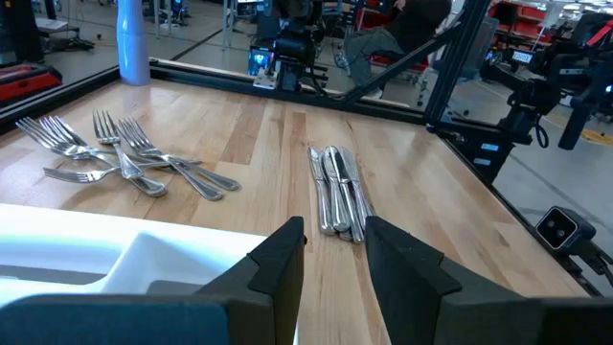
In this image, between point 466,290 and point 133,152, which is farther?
point 133,152

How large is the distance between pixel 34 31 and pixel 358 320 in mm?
3856

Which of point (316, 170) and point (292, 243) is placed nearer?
point (292, 243)

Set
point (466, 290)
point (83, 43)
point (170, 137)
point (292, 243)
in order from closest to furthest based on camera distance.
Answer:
point (466, 290) < point (292, 243) < point (170, 137) < point (83, 43)

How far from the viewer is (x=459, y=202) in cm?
48.5

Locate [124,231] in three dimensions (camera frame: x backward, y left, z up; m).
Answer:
(-0.251, 0.149, -0.046)

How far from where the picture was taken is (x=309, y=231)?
14.18 inches

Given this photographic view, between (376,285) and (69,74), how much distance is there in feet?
11.30

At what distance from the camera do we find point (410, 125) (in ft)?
2.57

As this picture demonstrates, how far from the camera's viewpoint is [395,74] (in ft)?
2.29

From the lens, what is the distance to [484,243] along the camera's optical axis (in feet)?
1.32

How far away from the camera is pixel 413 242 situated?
0.08 metres

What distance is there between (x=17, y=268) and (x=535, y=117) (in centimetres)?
94.3

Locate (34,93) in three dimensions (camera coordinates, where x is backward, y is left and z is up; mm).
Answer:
(-1653, 1476, 441)

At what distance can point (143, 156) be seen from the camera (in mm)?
429

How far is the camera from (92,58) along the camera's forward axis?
315.3cm

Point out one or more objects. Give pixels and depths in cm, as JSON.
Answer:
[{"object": "forks", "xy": [125, 157], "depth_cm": 41.4}, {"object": "knives", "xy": [337, 187], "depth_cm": 43.6}]

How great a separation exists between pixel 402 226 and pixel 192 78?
0.59 m
